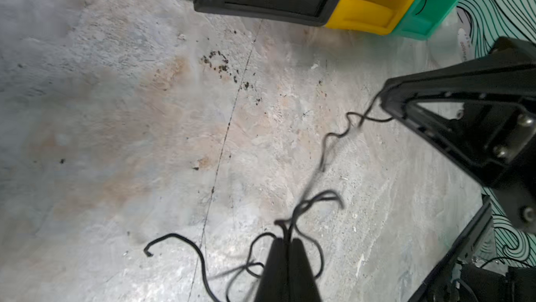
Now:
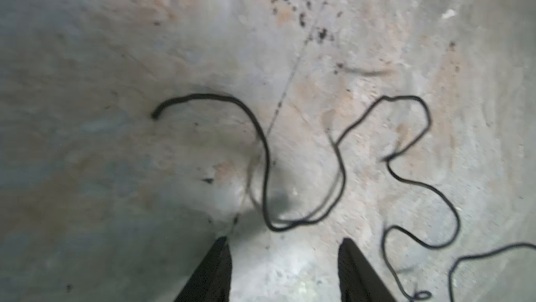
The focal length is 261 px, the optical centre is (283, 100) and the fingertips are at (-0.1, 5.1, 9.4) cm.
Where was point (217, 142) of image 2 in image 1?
[199, 147]
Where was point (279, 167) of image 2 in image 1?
[233, 159]
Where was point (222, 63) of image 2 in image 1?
[198, 105]
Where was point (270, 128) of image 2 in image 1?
[226, 137]
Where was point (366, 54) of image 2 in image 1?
[272, 93]
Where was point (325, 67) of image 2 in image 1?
[250, 102]
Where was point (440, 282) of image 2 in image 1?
[344, 229]
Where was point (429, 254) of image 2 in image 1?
[332, 209]
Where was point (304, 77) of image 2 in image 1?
[240, 108]
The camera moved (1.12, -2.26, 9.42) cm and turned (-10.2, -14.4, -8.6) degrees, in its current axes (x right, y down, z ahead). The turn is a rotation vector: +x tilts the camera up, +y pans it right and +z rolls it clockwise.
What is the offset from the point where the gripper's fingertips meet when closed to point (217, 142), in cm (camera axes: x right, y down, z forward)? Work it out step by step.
Match in image 1: (199, 147)
Lens distortion: small
With the camera's turn undone = (199, 147) rotated by (10.2, 14.4, 8.6) degrees = (266, 91)
Disparity in y = 91 - 142 = -51 px
Pixels from centre = 91 - 100 = -9 px
Depth = (focal length · move down - pixels from centre · move ahead) / disparity = (261 · (-2.26) - (-9) · 9.42) / (-51) = (-589.86 - (-84.78)) / (-51) = -505.08 / (-51) = 9.9 cm
Right of the camera = (x - centre x) · depth / focal length = (217 - 283) · 9.9 / 261 = -2.5 cm
Down from the camera = (y - centre y) · depth / focal length = (142 - 100) · 9.9 / 261 = 1.6 cm
Offset = (right, down, depth) - fingertips = (-2.5, 1.6, 9.9) - (-0.1, 5.1, 9.4) = (-2.4, -3.5, 0.5) cm
Would the fingertips close on that exact spot? no
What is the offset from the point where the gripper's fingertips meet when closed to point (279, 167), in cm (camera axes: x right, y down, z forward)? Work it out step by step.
Match in image 1: (233, 159)
Lens distortion: small
With the camera's turn undone = (233, 159) rotated by (10.2, 14.4, 8.6) degrees = (295, 108)
Disparity in y = 108 - 167 = -59 px
Pixels from centre = 108 - 100 = 8 px
Depth = (focal length · move down - pixels from centre · move ahead) / disparity = (261 · (-2.26) - 8 · 9.42) / (-59) = (-589.86 - 75.36) / (-59) = -665.22 / (-59) = 11.3 cm
Right of the camera ≈ -0.2 cm
Down from the camera ≈ 2.7 cm
Offset = (right, down, depth) - fingertips = (-0.2, 2.7, 11.3) - (-0.1, 5.1, 9.4) = (-0.1, -2.4, 1.9) cm
Would the fingertips close on that exact spot? no
